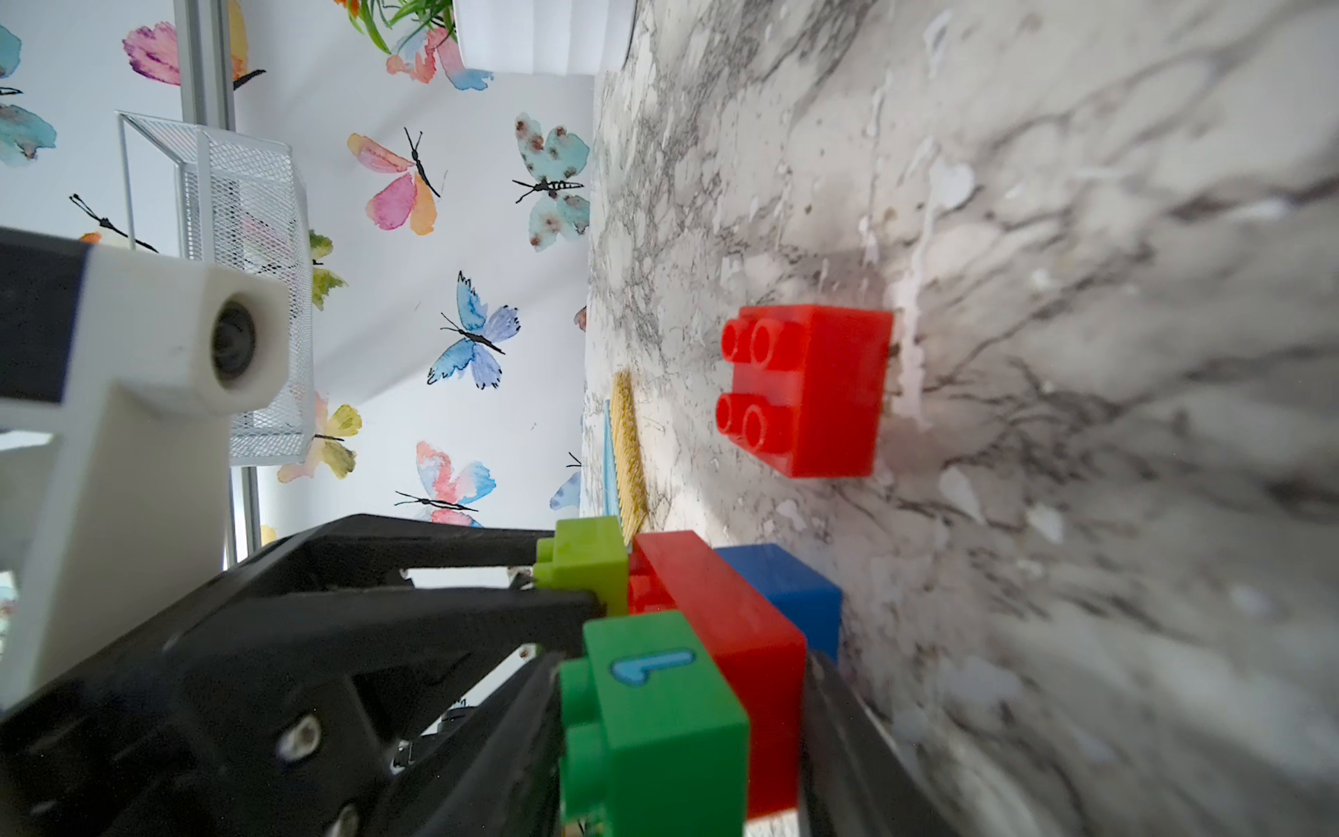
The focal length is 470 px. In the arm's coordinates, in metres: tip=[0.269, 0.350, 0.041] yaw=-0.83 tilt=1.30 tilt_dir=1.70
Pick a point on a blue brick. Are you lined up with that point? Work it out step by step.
Blue brick: at (802, 594)
Where the gripper would land, going straight down: (675, 683)
Gap right in the picture ≈ 0.002 m
Gap up in the picture ≈ 0.014 m
Picture right, in the arm's axes = (cos(yaw), sin(yaw)) = (cos(-0.83), sin(-0.83)) = (0.675, -0.738)
Picture up, in the arm's axes = (-sin(yaw), cos(yaw)) = (0.738, 0.675)
Move = gap right × picture right + gap up × picture up = 0.002 × (0.675, -0.738) + 0.014 × (0.738, 0.675) = (0.012, 0.008) m
Goal = tip + move = (0.269, 0.350) + (0.012, 0.008) = (0.281, 0.358) m
Length of the move = √(0.012² + 0.008²) = 0.014 m
Lined up (within 0.02 m)? 0.014 < 0.02, so yes
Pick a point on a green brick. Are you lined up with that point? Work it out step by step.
Green brick: at (653, 771)
Where the gripper would land, going straight down: (675, 683)
Gap right in the picture ≈ 0.032 m (measured parallel to the ground, though from here the point appears left of the landing spot)
Gap up in the picture ≈ 0.003 m
Picture right, in the arm's axes = (cos(yaw), sin(yaw)) = (cos(-0.83), sin(-0.83)) = (0.675, -0.738)
Picture up, in the arm's axes = (-sin(yaw), cos(yaw)) = (0.738, 0.675)
Move = gap right × picture right + gap up × picture up = 0.032 × (0.675, -0.738) + 0.003 × (0.738, 0.675) = (0.024, -0.022) m
Goal = tip + move = (0.269, 0.350) + (0.024, -0.022) = (0.293, 0.328) m
Length of the move = √(0.024² + (-0.022)²) = 0.033 m
Lined up (within 0.02 m)? 0.033 ≥ 0.02, so no
